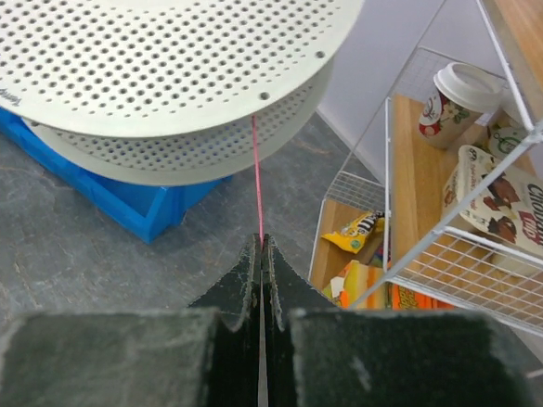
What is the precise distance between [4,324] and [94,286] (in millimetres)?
104

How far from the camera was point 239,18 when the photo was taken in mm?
150

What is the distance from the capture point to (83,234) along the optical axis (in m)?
0.521

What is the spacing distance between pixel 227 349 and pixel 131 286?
0.495m

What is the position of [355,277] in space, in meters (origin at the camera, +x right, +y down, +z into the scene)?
(0.100, 0.088, 0.432)

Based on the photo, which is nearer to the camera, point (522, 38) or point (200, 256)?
point (522, 38)

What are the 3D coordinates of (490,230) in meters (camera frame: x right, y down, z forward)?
(0.174, 0.021, 0.288)

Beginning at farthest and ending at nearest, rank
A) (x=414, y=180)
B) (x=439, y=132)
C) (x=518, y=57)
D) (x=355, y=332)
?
(x=439, y=132) > (x=414, y=180) > (x=518, y=57) > (x=355, y=332)

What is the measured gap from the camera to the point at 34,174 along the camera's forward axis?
1.849 feet

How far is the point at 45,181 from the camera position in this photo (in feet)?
1.842

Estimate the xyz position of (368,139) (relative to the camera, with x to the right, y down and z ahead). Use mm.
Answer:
(210, -138, 784)

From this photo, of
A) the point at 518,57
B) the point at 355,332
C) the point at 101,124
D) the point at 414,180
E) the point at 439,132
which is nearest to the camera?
the point at 355,332

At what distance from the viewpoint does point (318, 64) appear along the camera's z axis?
14.6cm

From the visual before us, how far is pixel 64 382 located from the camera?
0.098 feet

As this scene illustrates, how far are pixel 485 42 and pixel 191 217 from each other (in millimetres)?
533

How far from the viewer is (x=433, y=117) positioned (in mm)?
406

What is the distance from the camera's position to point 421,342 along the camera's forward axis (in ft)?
0.106

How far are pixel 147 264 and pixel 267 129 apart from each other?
1.284 feet

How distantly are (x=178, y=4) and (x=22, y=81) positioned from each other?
0.069 metres

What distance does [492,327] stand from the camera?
3.3cm

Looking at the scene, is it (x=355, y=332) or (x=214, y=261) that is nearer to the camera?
(x=355, y=332)

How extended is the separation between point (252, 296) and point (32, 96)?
11.5cm

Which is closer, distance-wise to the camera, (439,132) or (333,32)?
(333,32)
